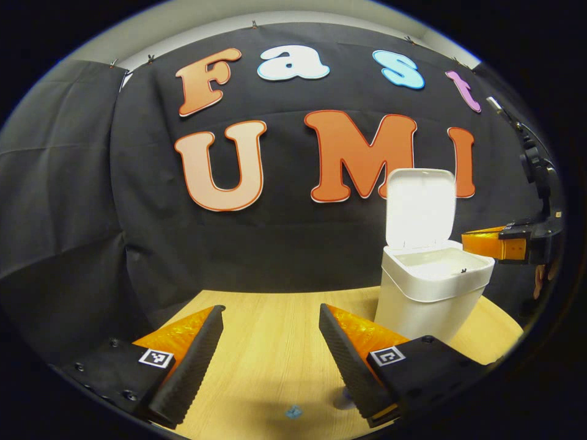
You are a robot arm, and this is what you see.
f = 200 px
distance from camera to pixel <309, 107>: 52.8 centimeters
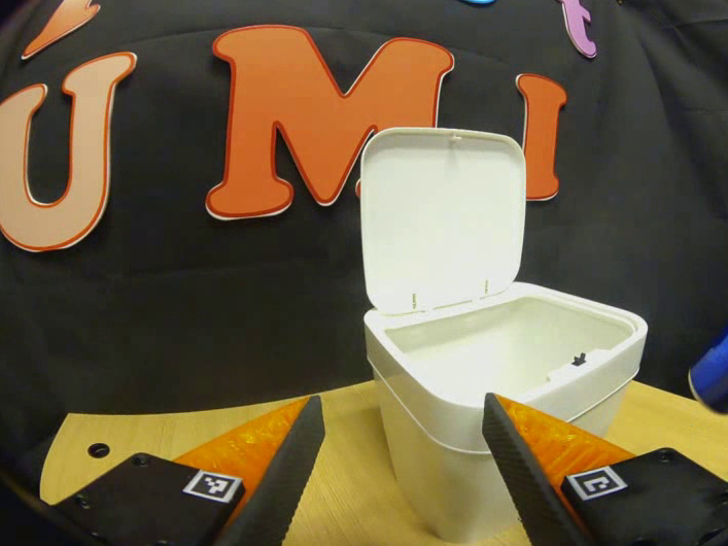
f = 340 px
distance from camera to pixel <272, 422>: 12.4 centimeters
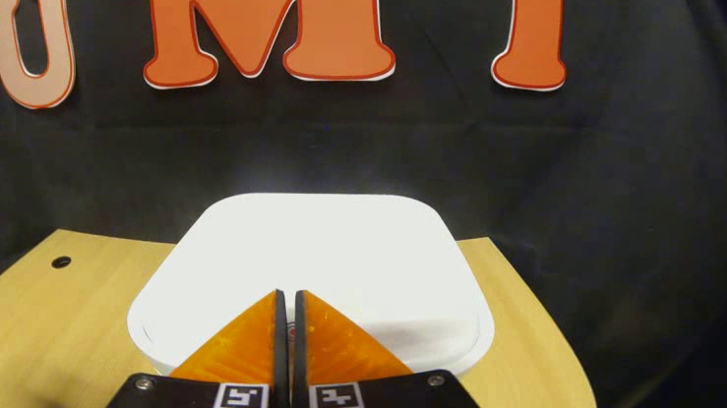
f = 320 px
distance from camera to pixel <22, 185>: 45.6 centimeters
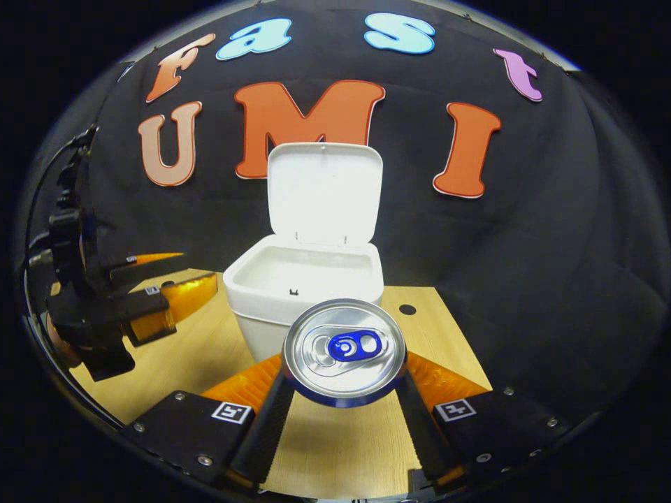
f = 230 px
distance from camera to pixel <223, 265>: 69.3 centimeters
